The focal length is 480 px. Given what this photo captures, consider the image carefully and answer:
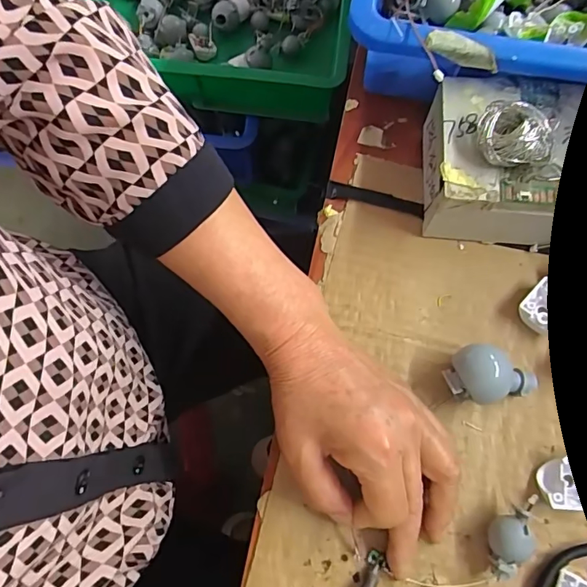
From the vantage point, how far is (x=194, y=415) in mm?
820

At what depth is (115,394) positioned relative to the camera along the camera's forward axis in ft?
0.945

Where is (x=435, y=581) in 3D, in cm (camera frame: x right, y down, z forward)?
(8.4, 17.0, 28.6)

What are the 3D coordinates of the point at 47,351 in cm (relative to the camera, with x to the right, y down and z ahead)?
(-10.7, 2.5, 20.9)

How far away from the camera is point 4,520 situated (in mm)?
181

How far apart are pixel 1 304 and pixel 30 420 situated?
0.179ft

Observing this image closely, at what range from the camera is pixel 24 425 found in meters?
0.197

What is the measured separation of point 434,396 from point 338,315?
0.268 ft

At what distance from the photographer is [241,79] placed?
0.553m

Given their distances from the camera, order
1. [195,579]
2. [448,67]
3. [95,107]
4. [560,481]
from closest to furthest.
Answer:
[95,107]
[560,481]
[448,67]
[195,579]

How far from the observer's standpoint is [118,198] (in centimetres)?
25.0

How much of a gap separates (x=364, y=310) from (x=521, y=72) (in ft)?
0.611

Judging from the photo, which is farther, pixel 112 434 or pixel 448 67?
pixel 448 67

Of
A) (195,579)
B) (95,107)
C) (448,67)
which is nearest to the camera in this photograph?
(95,107)

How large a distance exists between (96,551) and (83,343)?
123 millimetres

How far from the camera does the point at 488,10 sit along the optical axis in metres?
0.331

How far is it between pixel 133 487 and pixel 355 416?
154mm

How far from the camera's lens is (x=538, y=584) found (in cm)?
28.2

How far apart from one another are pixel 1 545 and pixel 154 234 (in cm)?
15.4

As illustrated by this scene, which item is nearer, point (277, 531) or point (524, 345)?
point (277, 531)

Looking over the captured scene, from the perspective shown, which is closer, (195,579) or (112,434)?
(112,434)

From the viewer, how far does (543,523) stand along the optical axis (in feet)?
0.968

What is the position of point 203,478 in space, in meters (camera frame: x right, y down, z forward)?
(-0.149, 0.305, 0.798)
